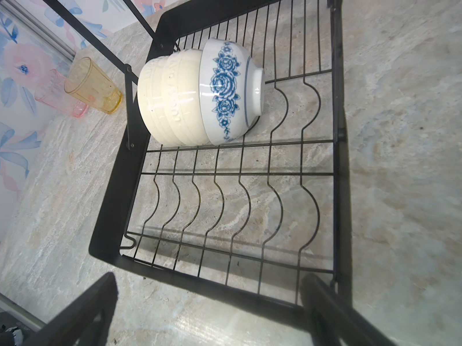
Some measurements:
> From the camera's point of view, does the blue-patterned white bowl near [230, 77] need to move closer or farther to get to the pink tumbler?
farther
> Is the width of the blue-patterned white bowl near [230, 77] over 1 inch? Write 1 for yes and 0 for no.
1
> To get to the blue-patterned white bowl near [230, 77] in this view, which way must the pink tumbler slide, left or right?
right
